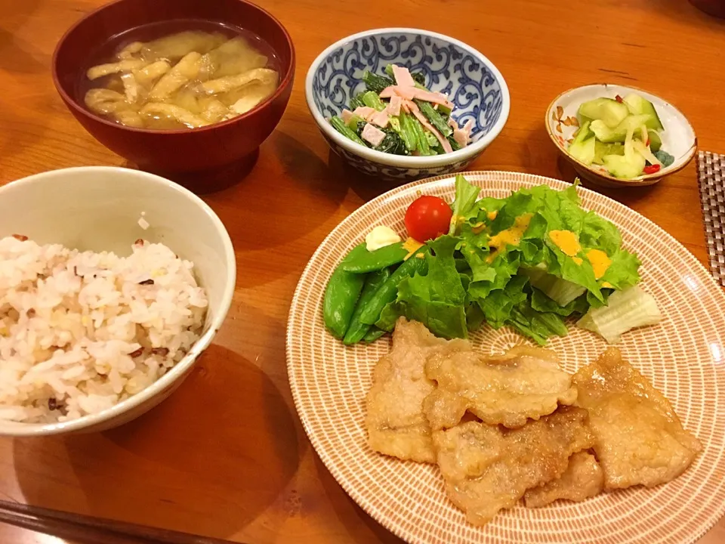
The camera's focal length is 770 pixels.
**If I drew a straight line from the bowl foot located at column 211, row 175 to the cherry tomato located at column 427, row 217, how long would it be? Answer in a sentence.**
The bowl foot located at column 211, row 175 and the cherry tomato located at column 427, row 217 sit about 0.125 meters from each other.

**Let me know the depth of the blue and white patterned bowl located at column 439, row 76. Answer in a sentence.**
The camera sees the blue and white patterned bowl located at column 439, row 76 at a depth of 0.504 meters.

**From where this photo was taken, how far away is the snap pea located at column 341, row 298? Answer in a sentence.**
The snap pea located at column 341, row 298 appears at a camera distance of 0.388 meters.

